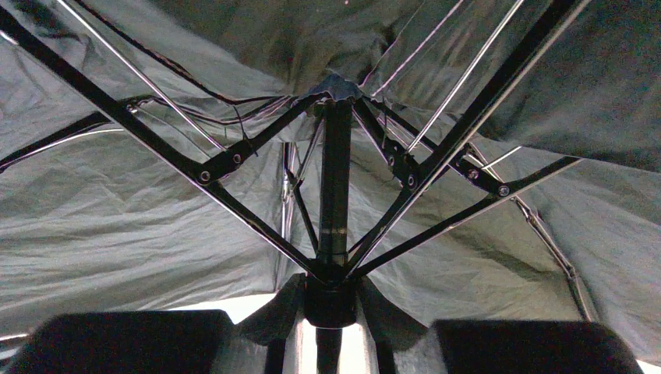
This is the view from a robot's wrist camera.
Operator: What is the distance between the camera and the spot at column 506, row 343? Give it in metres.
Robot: approx. 0.031 metres
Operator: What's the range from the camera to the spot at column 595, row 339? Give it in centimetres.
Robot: approx. 3.1 centimetres
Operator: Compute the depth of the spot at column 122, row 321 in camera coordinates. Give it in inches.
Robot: approx. 1.3 inches
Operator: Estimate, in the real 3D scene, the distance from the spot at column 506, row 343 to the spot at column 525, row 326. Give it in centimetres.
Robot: approx. 0.3 centimetres
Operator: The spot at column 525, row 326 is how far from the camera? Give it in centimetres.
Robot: approx. 3.2 centimetres
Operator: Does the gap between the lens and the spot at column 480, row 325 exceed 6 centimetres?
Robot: no
